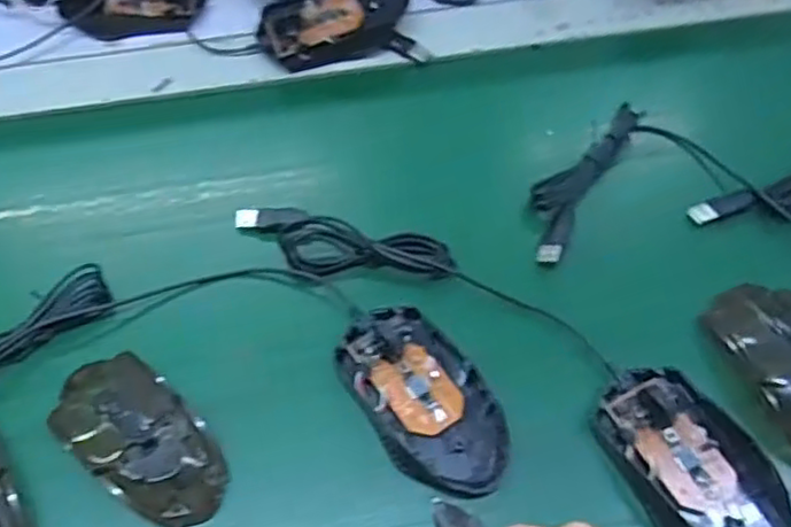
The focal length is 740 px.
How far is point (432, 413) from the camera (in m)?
0.39
